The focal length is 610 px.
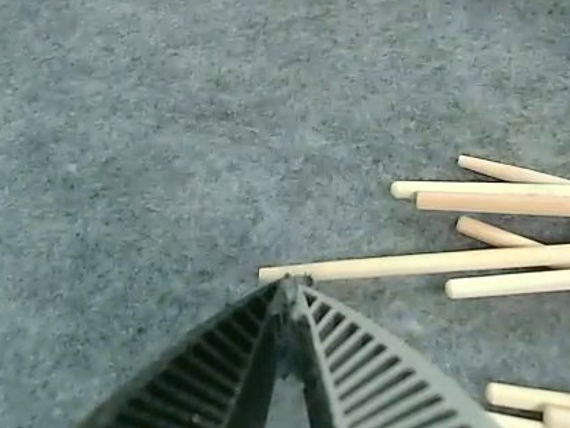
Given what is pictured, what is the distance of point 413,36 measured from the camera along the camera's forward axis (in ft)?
0.727

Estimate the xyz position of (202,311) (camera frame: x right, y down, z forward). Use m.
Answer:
(-0.025, 0.029, 0.186)

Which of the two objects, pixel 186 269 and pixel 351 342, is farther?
pixel 186 269

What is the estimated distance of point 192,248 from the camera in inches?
7.75

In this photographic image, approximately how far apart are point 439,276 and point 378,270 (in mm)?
19

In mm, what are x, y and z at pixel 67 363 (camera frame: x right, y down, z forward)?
(-64, 44, 186)

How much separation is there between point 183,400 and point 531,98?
158 mm

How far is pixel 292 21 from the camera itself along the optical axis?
0.235m

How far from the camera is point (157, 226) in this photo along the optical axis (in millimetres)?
203

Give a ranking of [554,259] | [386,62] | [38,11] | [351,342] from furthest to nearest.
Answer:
[38,11]
[386,62]
[554,259]
[351,342]

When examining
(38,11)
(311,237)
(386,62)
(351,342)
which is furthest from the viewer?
(38,11)

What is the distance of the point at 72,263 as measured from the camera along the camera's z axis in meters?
0.202

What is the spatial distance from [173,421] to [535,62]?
17.5cm

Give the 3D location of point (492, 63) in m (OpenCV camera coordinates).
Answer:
(0.072, -0.052, 0.210)

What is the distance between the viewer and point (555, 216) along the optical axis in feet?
0.590

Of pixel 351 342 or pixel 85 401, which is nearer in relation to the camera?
pixel 351 342

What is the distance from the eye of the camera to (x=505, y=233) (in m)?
0.175

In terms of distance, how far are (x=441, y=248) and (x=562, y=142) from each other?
0.054 meters

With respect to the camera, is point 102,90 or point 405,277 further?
point 102,90

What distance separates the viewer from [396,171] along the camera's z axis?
0.197 meters

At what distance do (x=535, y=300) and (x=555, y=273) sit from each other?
10mm

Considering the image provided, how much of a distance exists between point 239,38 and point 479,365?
0.481 ft

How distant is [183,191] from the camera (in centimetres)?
20.8
